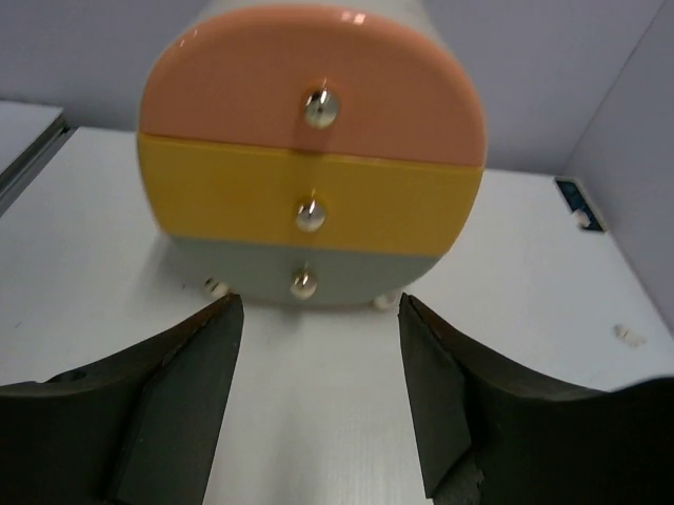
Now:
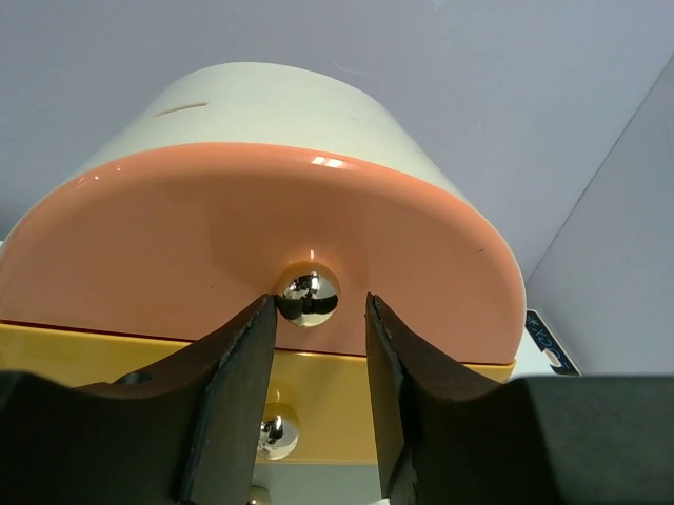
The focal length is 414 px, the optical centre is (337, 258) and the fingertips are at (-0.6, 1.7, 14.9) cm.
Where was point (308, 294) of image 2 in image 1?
[319, 105]
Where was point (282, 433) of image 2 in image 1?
[314, 213]
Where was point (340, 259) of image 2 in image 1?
[341, 82]
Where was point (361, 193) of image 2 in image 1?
[351, 32]
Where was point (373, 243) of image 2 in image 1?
[362, 69]
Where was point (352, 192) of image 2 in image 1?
[347, 33]
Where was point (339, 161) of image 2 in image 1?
[348, 13]
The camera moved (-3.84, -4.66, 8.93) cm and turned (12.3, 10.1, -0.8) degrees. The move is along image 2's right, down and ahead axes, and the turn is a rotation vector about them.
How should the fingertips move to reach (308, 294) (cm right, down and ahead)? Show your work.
In image 1: (319, 105)
Lens distortion: small
Corrected for the turn = (319, 105) rotated by (-12.3, -10.1, 0.8) degrees = (249, 197)
Parallax in y = 197 - 294 = -97 px
Pixels from centre = 197 - 258 = -61 px
Depth = (focal length * move down - pixels from centre * move ahead) / parallax = (414 * (-4.66) - (-61) * 8.93) / (-97) = (-1929.24 - (-544.73)) / (-97) = -1384.51 / (-97) = 14.3 cm
Right of the camera = (x - centre x) * depth / focal length = (308 - 337) * 14.3 / 414 = -1.0 cm
Down from the camera = (y - centre y) * depth / focal length = (294 - 258) * 14.3 / 414 = 1.2 cm
Offset = (right, down, depth) - fingertips = (-1.0, 1.2, 14.3) - (-0.6, 1.7, 14.9) = (-0.4, -0.5, -0.6) cm
Between the fingers? yes
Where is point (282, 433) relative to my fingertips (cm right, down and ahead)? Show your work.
In image 1: (314, 213)
Lens distortion: small
Corrected for the turn = (314, 213) rotated by (-12.3, -10.1, 0.8) degrees = (239, 302)
Parallax in y = 302 - 433 = -131 px
Pixels from centre = 302 - 258 = 44 px
Depth = (focal length * move down - pixels from centre * move ahead) / parallax = (414 * (-4.66) - 44 * 8.93) / (-131) = (-1929.24 - 392.92) / (-131) = -2322.16 / (-131) = 17.7 cm
Right of the camera = (x - centre x) * depth / focal length = (282 - 337) * 17.7 / 414 = -2.4 cm
Down from the camera = (y - centre y) * depth / focal length = (433 - 258) * 17.7 / 414 = 7.5 cm
Offset = (right, down, depth) - fingertips = (-2.4, 7.5, 17.7) - (-0.6, 1.7, 14.9) = (-1.8, 5.8, 2.8) cm
Between the fingers? no
